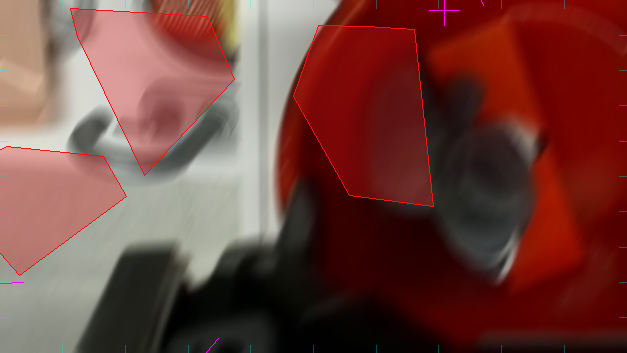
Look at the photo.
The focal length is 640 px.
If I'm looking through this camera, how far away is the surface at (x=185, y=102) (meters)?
It's roughly 0.638 m from the lens.
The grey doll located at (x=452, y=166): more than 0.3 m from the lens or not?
Nope
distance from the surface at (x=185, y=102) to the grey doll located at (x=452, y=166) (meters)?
Straight line: 0.492 m.
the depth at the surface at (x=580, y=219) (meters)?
Approximately 0.226 m.
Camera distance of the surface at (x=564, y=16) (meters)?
0.201 m.
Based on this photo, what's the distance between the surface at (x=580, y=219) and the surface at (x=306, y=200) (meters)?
I'd say 0.130 m.
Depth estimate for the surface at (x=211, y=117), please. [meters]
I'd estimate 0.618 m.
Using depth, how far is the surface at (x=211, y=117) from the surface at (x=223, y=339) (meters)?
0.514 m
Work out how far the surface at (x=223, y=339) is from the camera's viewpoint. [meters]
0.117 m or so.
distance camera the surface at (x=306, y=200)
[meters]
0.142 m from the camera.
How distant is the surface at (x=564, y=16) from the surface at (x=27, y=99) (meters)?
It comes to 0.582 m.
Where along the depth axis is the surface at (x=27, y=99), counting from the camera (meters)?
The camera is 0.658 m from the surface at (x=27, y=99).
